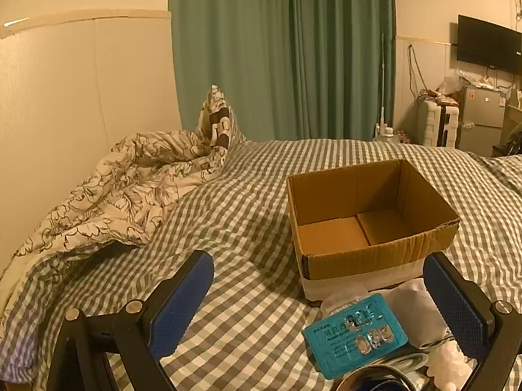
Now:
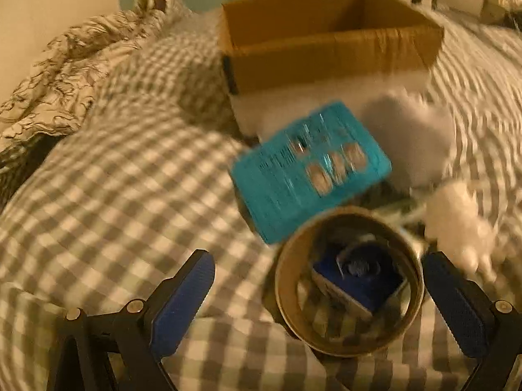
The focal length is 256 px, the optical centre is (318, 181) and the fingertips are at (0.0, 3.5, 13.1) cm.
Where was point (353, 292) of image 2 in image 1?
out of view
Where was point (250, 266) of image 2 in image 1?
out of view
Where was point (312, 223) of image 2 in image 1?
[356, 371]
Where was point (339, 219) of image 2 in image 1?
[373, 368]
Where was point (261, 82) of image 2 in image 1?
[327, 275]
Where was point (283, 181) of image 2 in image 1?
[340, 344]
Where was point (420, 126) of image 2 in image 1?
[429, 311]
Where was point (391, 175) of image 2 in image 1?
[407, 342]
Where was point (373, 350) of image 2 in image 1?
out of view
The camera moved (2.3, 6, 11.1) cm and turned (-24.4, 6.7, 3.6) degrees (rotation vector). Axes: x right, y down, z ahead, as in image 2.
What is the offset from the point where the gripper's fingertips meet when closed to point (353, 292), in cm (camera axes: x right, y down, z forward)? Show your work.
Same point in image 1: out of view, so can't triangulate
Estimated depth ≈ 14.2 cm
Right of the camera ≈ 2.1 cm
Down from the camera ≈ 6.6 cm
From the fingertips = (right, down, depth) - fingertips = (2.1, 6.6, 14.2) - (0.0, 3.5, 13.1) = (2.1, 3.1, 1.1) cm
Between the fingers? no
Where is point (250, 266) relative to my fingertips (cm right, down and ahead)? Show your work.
Same point in image 1: out of view, so can't triangulate
Estimated depth ≈ 14.1 cm
Right of the camera ≈ -4.0 cm
Down from the camera ≈ 5.0 cm
From the fingertips = (right, down, depth) - fingertips = (-4.0, 5.0, 14.1) - (0.0, 3.5, 13.1) = (-4.0, 1.5, 1.0) cm
Between the fingers? no
